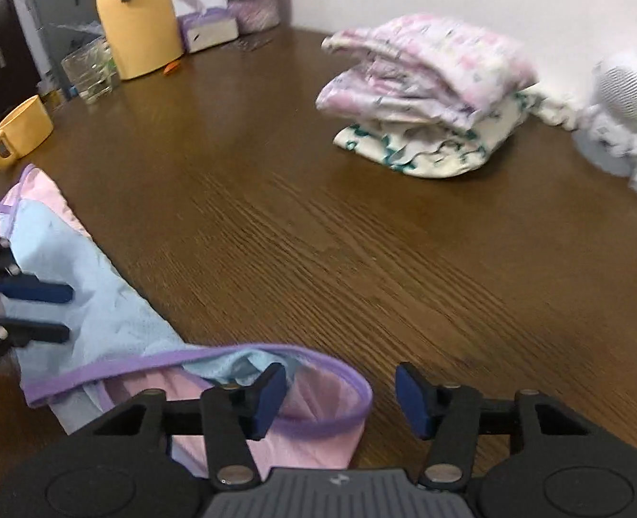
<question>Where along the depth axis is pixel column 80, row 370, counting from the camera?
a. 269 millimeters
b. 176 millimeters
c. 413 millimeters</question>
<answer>b. 176 millimeters</answer>
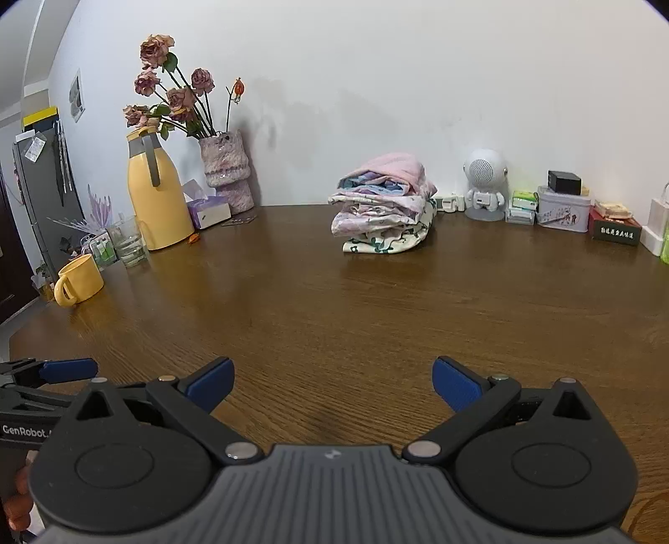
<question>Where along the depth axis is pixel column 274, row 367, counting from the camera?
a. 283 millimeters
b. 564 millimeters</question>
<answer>a. 283 millimeters</answer>
